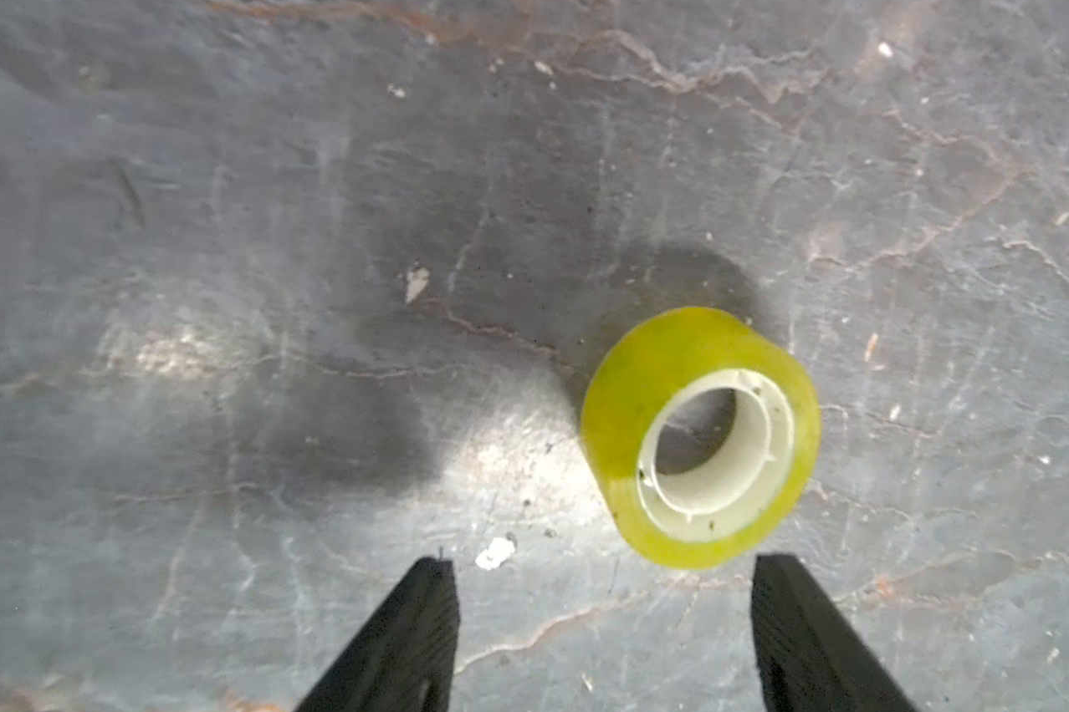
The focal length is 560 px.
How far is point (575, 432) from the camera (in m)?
0.12
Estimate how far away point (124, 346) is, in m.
0.09
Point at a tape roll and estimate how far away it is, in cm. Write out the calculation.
Pixel: (696, 516)
Edges: (626, 539), (762, 337)
Apparent size = √((762 - 626)² + (539 - 337)²) = 244 px
Real size ≈ 4.7 cm
Distance = focal length × real size / apparent size = 560 × 4.7 / 244 = 10.8 cm
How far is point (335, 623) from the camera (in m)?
0.12
